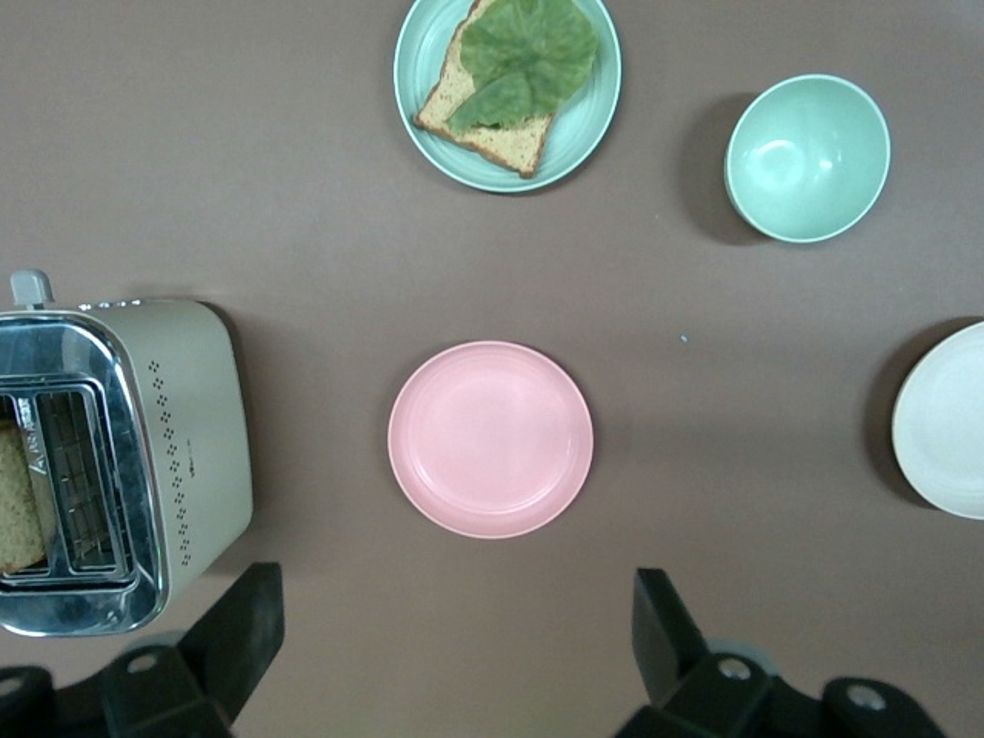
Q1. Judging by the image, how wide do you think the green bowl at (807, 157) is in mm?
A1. 133 mm

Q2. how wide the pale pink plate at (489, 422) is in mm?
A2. 199 mm

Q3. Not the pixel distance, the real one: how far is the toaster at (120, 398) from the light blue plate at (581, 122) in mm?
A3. 437 mm

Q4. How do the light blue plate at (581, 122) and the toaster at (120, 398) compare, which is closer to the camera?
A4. the toaster

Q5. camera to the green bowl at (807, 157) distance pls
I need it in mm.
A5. 528 mm

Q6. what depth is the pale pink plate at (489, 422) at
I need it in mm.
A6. 594 mm

